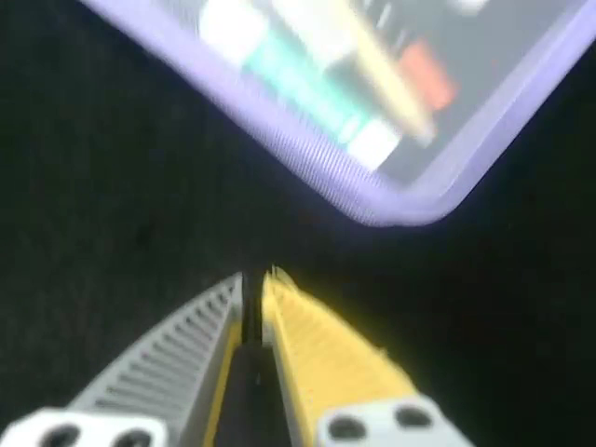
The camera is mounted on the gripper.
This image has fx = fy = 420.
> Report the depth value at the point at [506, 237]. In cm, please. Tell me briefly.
16cm.
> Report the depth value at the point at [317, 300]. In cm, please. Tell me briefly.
15cm.
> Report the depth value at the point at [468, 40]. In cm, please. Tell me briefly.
16cm.
